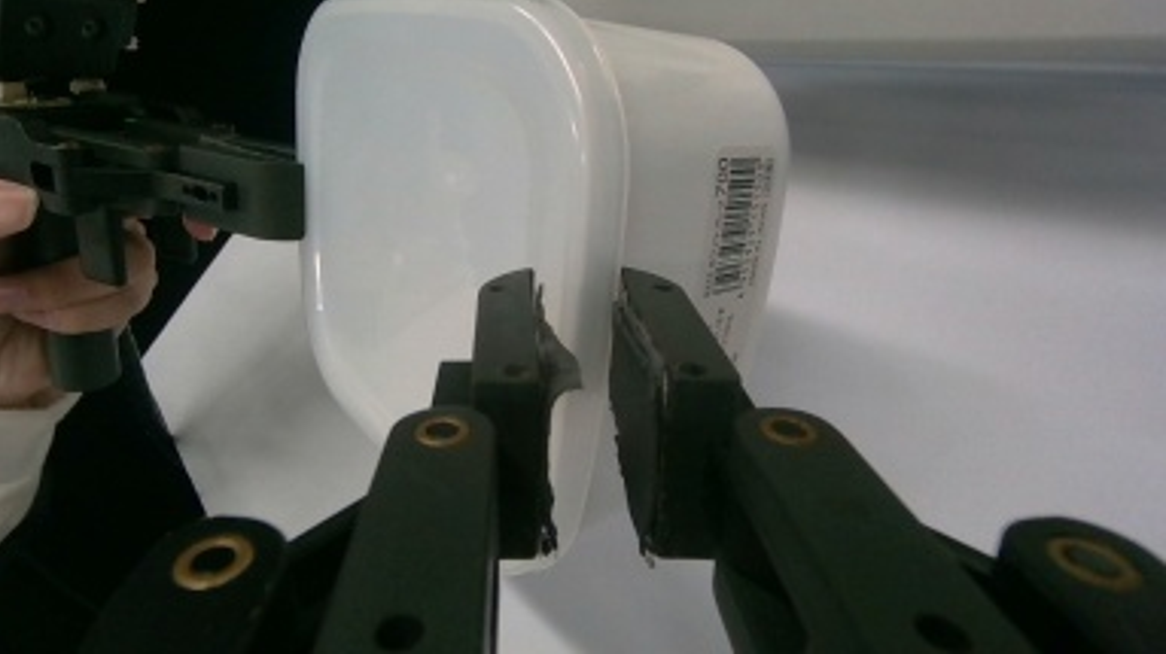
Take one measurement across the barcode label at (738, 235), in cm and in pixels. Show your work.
Real size ≈ 2.9 cm
Edge pixels: (733, 289), (746, 156)
Size in the image = √((746 - 733)² + (289 - 156)²) = 134 px
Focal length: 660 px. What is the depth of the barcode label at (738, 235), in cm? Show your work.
Distance from the camera = focal length · real size / size in the image = 660 · 2.9 / 134 = 14.3 cm
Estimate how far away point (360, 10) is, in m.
0.17
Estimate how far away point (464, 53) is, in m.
0.12
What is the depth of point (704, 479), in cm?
7.6
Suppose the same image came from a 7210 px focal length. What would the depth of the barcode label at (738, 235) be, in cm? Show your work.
Distance from the camera = focal length · real size / size in the image = 7210 · 2.9 / 134 = 156.0 cm
